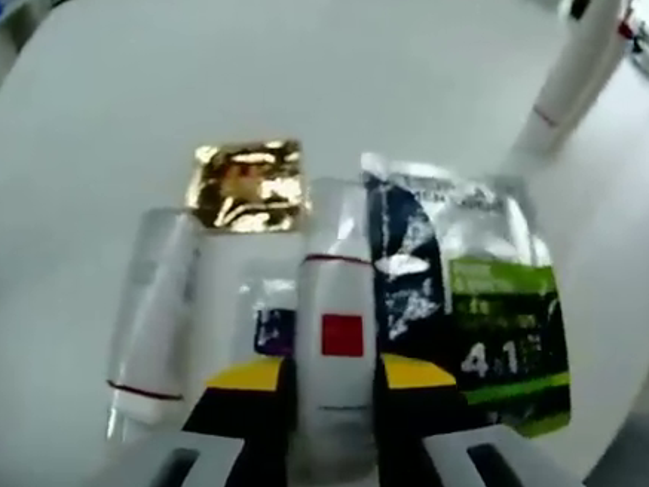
(1) Give the 3D distance separating point (305, 312) and point (539, 233).
Solution: roughly 15.6 centimeters
(2) Distance to point (308, 308) exceeds distance to point (299, 438) by how much?
Solution: roughly 2.3 centimeters
(3) I want to know how far point (305, 312) is from the camera.
Solution: roughly 11.2 centimeters
(4) Need to know if point (539, 233) is further from the camera than point (305, 303). (Y/N)
Solution: Y
(5) For this image, is the camera closer to point (279, 302) or not, when compared with point (352, 60)? (Y/N)
Solution: Y
